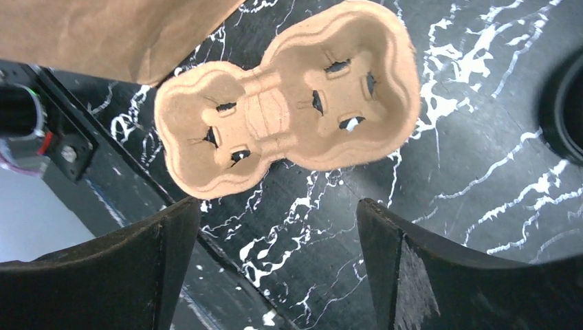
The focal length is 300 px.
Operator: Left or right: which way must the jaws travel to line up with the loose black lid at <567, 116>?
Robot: right
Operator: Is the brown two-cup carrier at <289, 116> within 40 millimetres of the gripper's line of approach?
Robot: yes
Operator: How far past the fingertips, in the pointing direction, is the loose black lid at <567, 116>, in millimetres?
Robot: around 56 millimetres
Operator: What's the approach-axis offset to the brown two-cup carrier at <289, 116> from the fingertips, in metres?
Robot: around 0.087 metres
